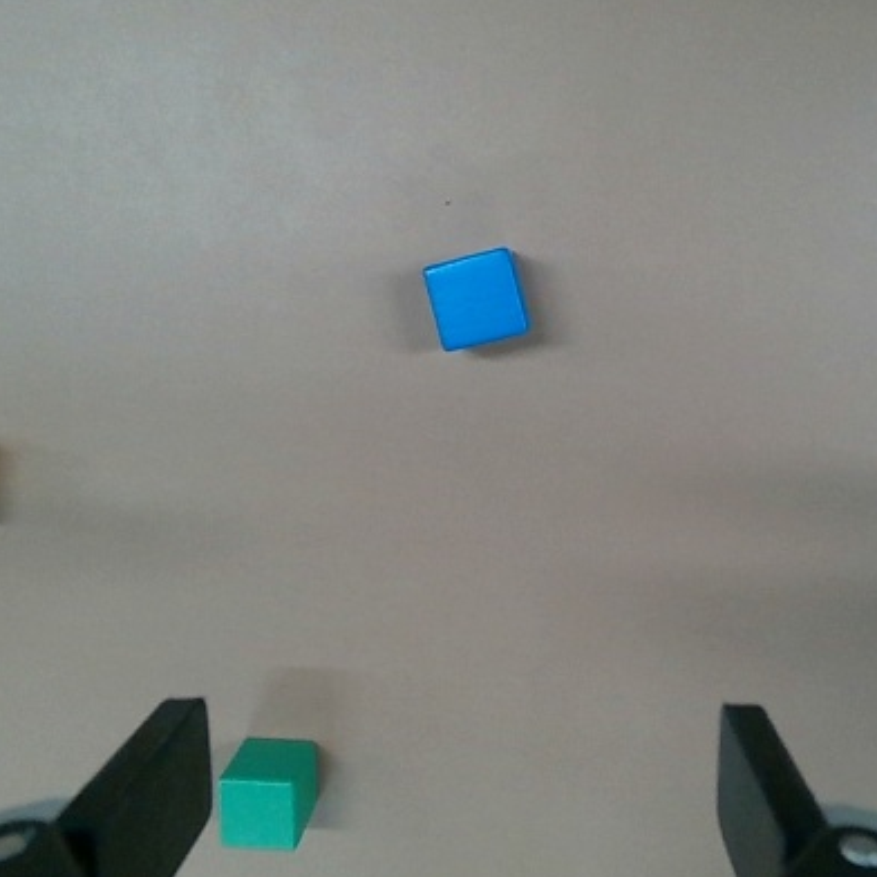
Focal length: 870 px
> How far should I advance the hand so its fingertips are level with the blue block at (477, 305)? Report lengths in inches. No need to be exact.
13 in
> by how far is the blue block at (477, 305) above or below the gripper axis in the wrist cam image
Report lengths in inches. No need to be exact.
up: 3 in
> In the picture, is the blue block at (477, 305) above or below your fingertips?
above
